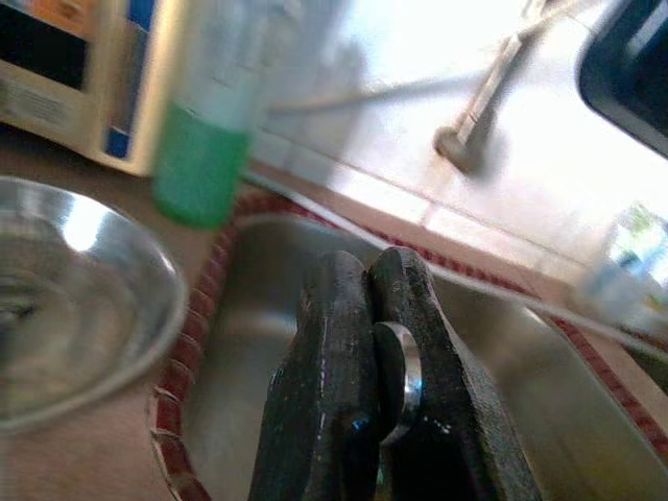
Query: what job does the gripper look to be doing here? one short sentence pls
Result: It seems to be handling a shiny metal item at a sink, maybe for washing up.
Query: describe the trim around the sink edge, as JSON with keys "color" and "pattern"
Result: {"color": "reddish-brown", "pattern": "repeating ribbed segments"}
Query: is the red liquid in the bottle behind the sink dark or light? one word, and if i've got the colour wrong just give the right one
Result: Green
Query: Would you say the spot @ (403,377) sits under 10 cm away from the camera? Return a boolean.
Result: True
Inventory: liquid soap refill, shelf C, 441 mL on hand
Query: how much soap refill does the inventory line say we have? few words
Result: 441 mL on hand
